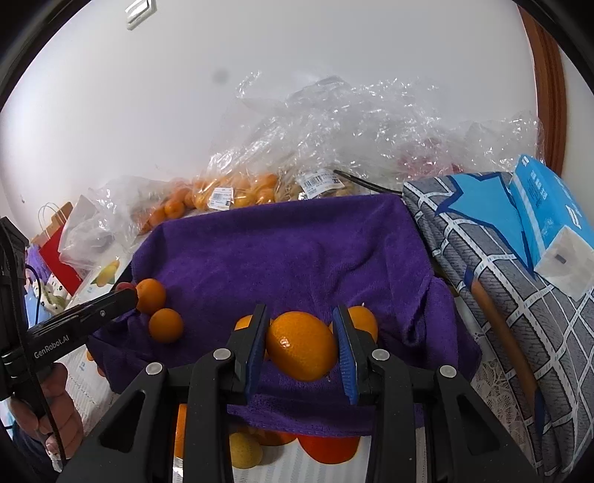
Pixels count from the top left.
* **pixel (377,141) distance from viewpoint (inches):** 11.9
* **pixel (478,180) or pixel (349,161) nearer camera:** pixel (478,180)
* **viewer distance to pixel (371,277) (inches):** 7.4
